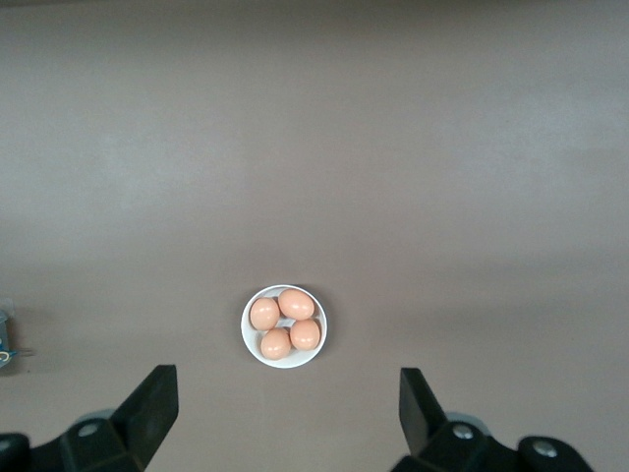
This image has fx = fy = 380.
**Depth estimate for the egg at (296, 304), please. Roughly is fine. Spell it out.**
Fifty-two centimetres.

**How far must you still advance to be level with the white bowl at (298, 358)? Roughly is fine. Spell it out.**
Thirty-six centimetres.

